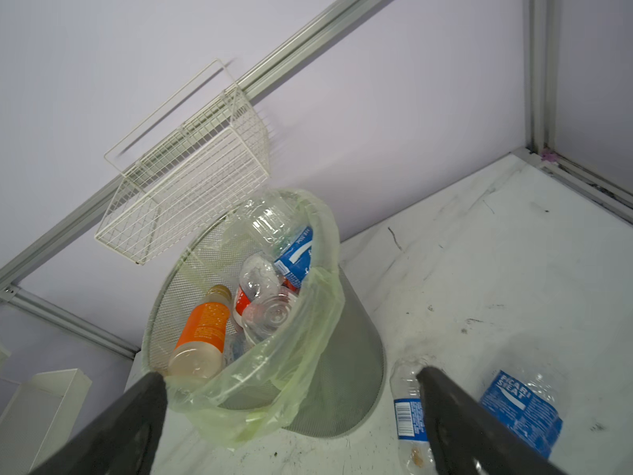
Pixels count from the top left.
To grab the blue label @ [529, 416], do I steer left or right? right
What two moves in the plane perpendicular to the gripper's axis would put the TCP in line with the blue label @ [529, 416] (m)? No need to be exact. The gripper should go 0.25 meters right and 0.20 meters down.
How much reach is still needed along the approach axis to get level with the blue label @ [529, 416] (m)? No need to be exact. Around 0.10 meters to go.
